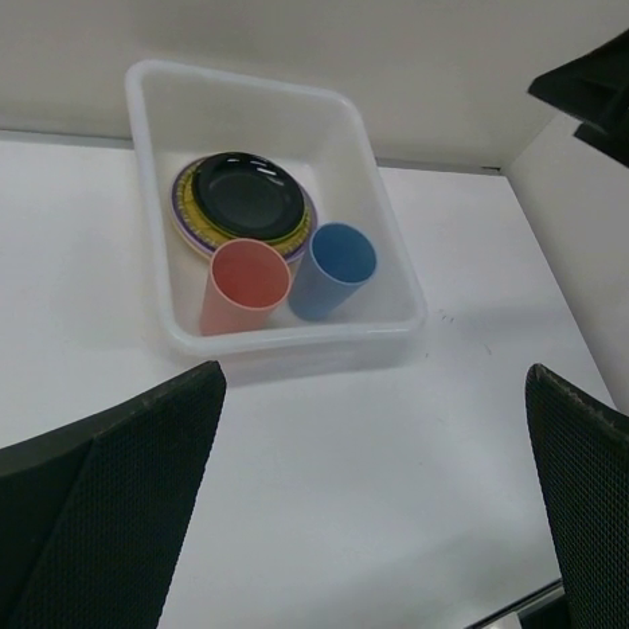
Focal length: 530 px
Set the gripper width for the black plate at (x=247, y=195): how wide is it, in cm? The black plate at (x=247, y=195) is approximately 14.7 centimetres in width.
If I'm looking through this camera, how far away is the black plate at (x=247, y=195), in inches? The camera sees the black plate at (x=247, y=195) at a depth of 28.0 inches.
